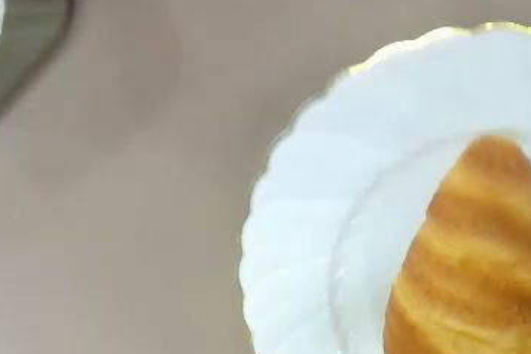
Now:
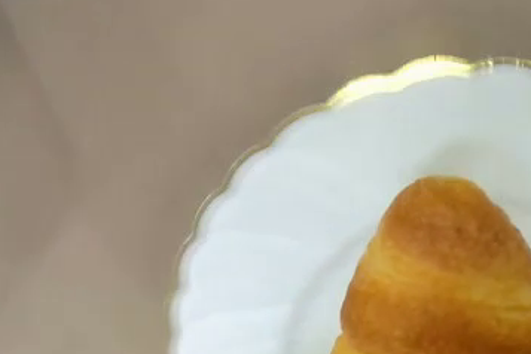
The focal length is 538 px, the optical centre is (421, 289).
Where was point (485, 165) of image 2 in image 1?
[525, 104]
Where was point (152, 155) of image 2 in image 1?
[250, 65]
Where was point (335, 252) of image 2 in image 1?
[397, 158]
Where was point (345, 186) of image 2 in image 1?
[415, 106]
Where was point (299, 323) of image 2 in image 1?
[356, 216]
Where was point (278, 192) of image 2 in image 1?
[360, 104]
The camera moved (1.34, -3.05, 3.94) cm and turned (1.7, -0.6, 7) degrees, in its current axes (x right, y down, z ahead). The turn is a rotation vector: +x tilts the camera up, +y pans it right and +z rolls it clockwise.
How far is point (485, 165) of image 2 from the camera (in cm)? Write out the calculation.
Same point in image 1: (525, 104)
Lens distortion: too large to triangulate
Depth by eye ~ 14.2 cm
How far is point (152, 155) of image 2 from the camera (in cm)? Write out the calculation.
Same point in image 1: (250, 65)
Lens distortion: too large to triangulate
Depth by eye ~ 16.2 cm
